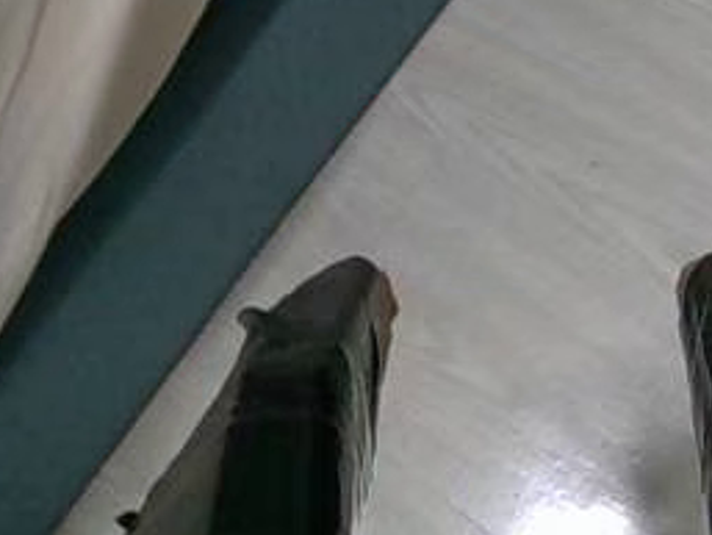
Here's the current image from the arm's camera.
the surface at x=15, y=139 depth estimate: 42.9 centimetres
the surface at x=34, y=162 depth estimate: 44.3 centimetres
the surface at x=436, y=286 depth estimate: 71.4 centimetres
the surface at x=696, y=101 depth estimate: 69.9 centimetres
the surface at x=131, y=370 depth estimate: 68.1 centimetres
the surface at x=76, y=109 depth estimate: 44.2 centimetres
